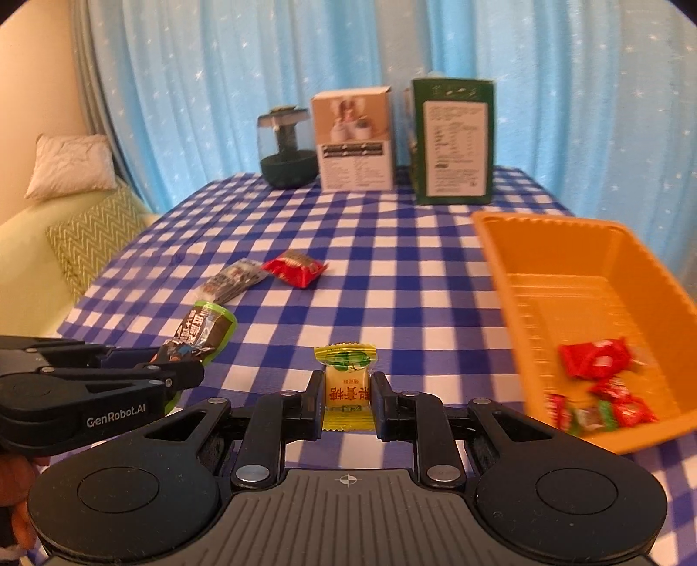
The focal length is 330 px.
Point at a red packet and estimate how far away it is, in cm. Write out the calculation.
Position in the image: (296, 268)
Opposite edges: (287, 282), (300, 253)
Span in the image = sqrt((300 - 287)^2 + (282 - 253)^2) = 32 px
Physical span: about 3.5 cm
Distance = focal length * physical span / span in the image = 330 * 3.5 / 32 = 36.1 cm
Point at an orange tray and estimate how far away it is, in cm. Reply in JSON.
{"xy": [570, 280], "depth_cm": 31.2}
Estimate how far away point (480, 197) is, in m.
0.47
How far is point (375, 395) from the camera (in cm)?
11.4
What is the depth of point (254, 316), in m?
0.33
